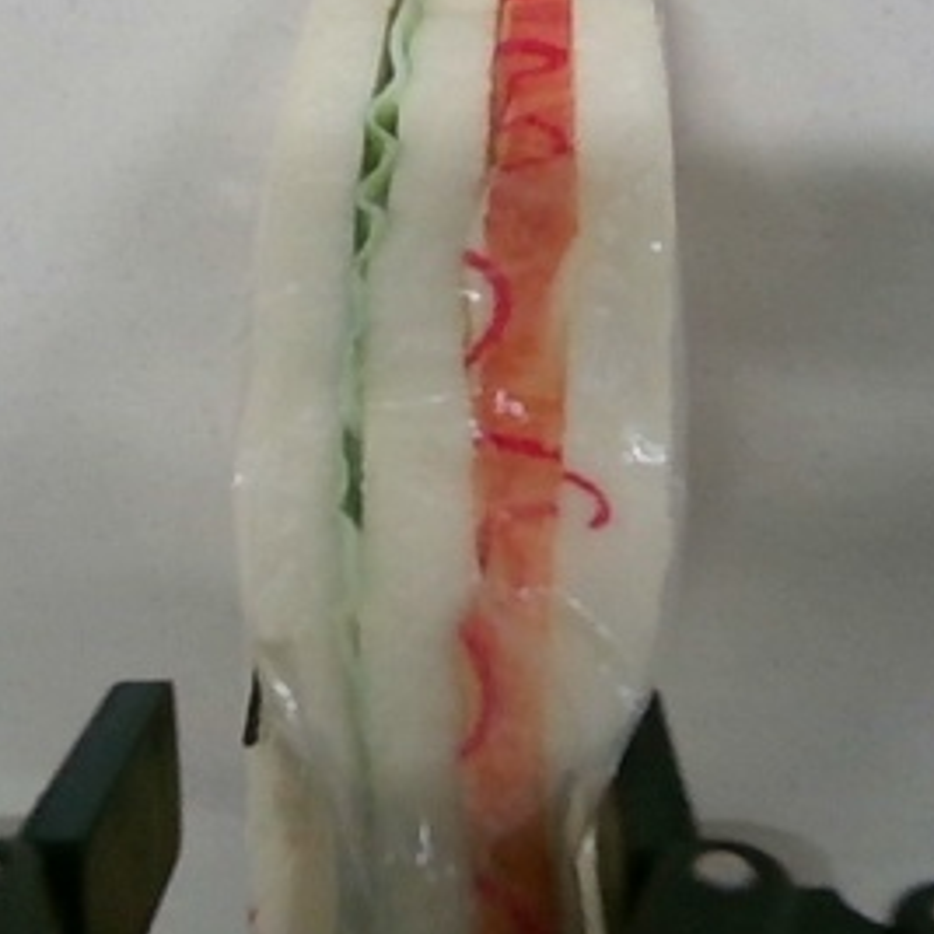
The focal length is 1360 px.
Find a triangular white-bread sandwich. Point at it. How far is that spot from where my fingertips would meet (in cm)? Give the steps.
Where the fingertips would meet: at (391, 746), depth: about 16.3 cm
Triangular white-bread sandwich: at (456, 470), depth: about 13.9 cm
Ahead = object depth - fingertip depth = 13.9 - 16.3 = -2.4 cm
Right of the fingertips: about 0.8 cm
Down from the fingertips: about -3.6 cm
Straight-line distance = sqrt(ahead^2 + right^2 + down^2) = sqrt((-2.4)^2 + 0.8^2 + (-3.6)^2) = 4.4 cm
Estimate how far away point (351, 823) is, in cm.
13.5
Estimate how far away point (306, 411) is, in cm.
14.5
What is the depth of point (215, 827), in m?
0.238
